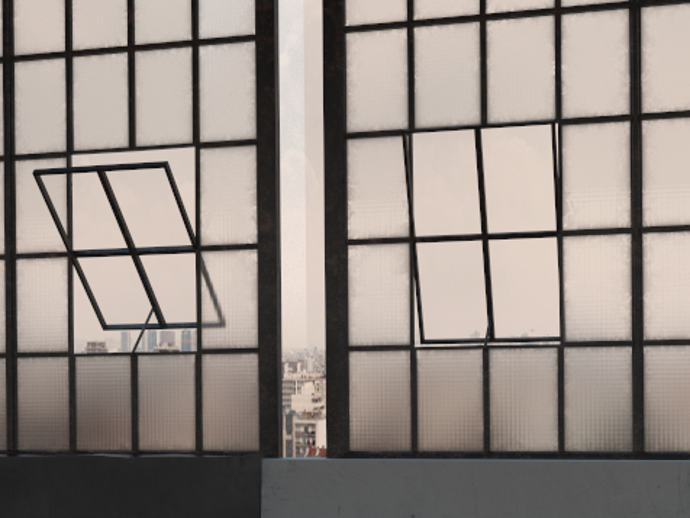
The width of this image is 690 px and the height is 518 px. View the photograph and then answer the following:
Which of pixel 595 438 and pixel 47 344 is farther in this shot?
pixel 47 344

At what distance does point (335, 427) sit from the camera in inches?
212

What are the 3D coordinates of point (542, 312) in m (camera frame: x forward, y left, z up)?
(5.35, -0.82, -0.22)

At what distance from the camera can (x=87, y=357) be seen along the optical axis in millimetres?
5778

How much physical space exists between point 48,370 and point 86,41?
4.89 ft

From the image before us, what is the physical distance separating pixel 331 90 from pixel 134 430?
5.61 feet

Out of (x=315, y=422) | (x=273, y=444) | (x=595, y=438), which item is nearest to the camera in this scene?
(x=595, y=438)

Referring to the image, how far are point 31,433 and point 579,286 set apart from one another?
2548mm

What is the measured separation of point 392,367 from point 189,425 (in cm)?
95

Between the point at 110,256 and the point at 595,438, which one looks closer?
the point at 595,438

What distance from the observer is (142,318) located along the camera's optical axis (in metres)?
6.03

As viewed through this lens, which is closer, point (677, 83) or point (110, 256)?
point (677, 83)

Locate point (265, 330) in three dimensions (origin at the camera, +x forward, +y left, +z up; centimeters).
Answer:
(552, 34, -31)

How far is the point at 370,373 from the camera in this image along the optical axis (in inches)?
213

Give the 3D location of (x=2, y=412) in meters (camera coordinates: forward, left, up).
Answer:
(5.87, 1.57, -0.70)

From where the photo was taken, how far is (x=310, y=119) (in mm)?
34393

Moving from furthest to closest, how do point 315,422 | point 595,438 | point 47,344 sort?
point 315,422 > point 47,344 > point 595,438

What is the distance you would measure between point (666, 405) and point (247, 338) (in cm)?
179

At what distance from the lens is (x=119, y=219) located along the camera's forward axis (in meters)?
5.64

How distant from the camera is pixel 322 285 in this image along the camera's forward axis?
33.9 metres

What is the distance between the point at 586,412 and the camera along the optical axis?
5.15 m

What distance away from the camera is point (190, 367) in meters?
5.63

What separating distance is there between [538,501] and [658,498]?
18.3 inches
